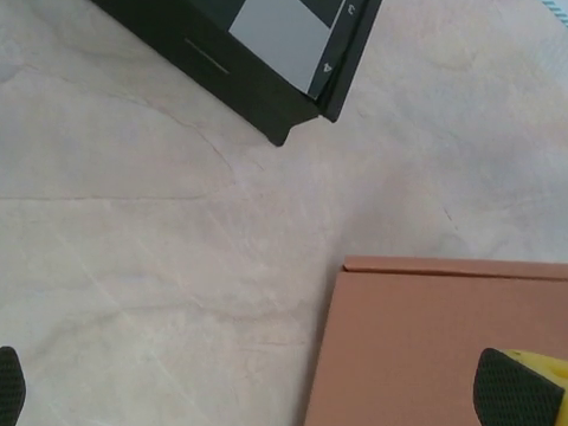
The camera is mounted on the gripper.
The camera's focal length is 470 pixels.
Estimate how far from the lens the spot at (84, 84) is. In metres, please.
0.178 metres
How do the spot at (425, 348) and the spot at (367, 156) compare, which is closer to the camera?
The spot at (425, 348)
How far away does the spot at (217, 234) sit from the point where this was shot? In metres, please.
0.204 metres
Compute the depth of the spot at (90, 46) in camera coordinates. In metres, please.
0.182 metres
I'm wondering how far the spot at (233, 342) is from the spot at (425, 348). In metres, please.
0.079 metres
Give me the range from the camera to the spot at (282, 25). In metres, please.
0.191 metres
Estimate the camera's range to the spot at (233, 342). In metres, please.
0.201 metres
